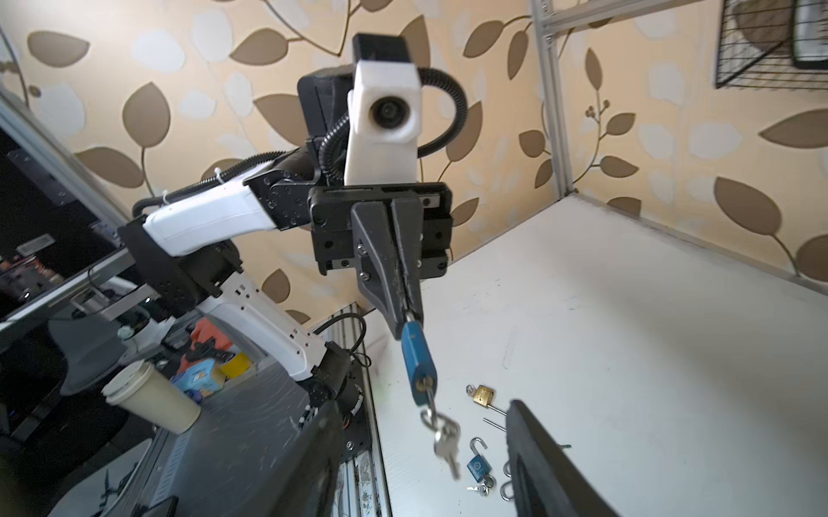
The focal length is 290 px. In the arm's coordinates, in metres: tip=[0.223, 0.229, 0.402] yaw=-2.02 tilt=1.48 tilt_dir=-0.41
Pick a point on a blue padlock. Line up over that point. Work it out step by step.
Blue padlock: at (478, 465)
Going straight down, the gripper lands: below the image
Offset right in the image ≈ -0.055 m
Offset up in the image ≈ 0.144 m
Image right, in the arm's axes = (cos(yaw), sin(yaw)) = (cos(-2.02), sin(-2.02)) = (-0.434, -0.901)
Image up, in the arm's axes = (-sin(yaw), cos(yaw)) = (0.901, -0.434)
Move = offset right · image right + offset up · image up = -0.055 · (-0.434, -0.901) + 0.144 · (0.901, -0.434) = (0.154, -0.013) m
Target = tip + move = (0.223, 0.229) + (0.154, -0.013) = (0.377, 0.216) m
Distance to move = √(0.154² + (-0.013)²) = 0.155 m
Lined up before the move (within 0.02 m)? 0.155 ≥ 0.02, so no
